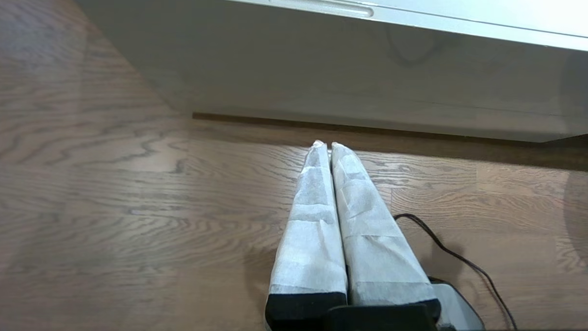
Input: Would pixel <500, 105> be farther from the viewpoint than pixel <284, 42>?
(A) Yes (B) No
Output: (A)
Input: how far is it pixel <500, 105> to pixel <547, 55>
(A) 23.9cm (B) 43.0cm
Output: (A)
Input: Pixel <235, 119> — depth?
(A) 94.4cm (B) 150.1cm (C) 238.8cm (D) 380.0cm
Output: (A)
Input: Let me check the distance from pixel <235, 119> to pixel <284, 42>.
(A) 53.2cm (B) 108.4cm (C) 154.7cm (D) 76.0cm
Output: (A)
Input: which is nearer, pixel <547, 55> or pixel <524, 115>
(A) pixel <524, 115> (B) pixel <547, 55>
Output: (B)
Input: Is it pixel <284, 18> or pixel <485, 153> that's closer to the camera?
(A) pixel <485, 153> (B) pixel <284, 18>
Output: (B)
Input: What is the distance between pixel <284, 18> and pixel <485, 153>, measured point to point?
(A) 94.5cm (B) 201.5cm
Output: (A)
